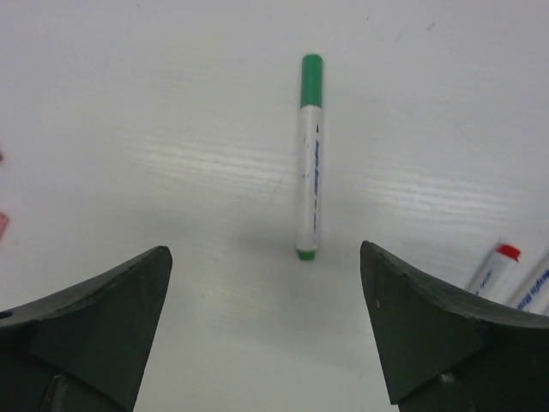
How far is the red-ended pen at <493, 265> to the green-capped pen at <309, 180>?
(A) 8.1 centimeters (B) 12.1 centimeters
(B) 12.1 centimeters
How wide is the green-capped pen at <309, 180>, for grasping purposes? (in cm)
1.5 centimeters
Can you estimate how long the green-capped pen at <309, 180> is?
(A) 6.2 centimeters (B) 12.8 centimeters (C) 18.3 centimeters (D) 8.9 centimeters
(B) 12.8 centimeters
